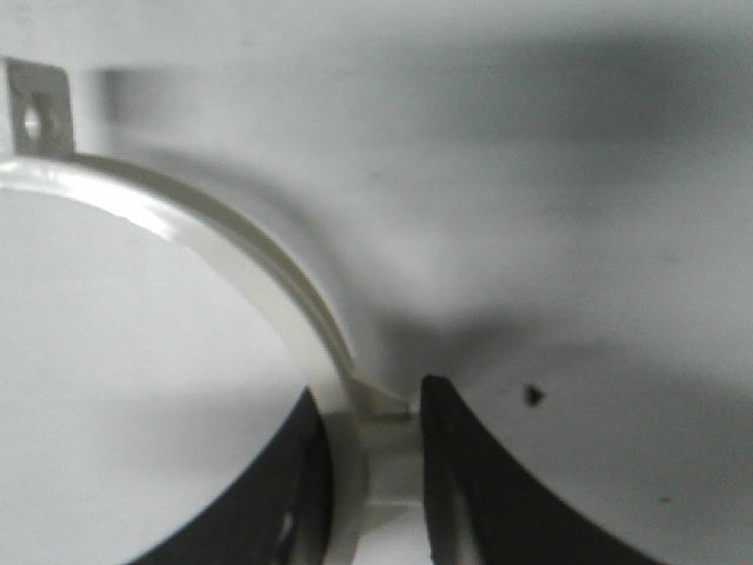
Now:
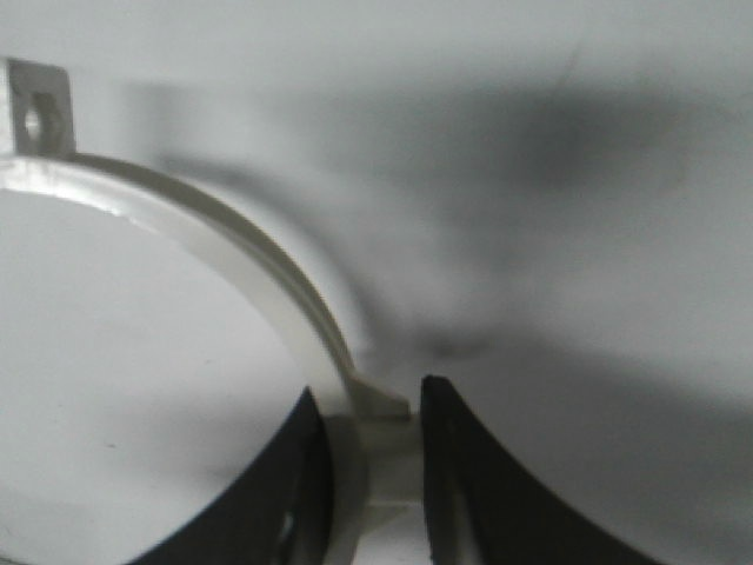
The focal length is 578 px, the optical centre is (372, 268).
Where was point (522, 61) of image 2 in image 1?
out of view
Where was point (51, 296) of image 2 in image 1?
out of view
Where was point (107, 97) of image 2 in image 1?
out of view
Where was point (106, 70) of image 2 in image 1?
out of view
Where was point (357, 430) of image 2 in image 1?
moved
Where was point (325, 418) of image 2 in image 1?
on the gripper
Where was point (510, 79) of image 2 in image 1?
out of view
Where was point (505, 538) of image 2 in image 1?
on the gripper
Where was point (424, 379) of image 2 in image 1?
on the gripper
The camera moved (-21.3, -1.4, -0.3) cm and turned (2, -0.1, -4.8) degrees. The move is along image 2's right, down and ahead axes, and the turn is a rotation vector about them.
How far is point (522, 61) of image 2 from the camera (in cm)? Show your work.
Same point in image 1: out of view, so can't triangulate
Estimated depth ≈ 13.0 cm
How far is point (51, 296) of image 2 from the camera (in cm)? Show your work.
Same point in image 1: out of view, so can't triangulate
Estimated depth ≈ 14.1 cm
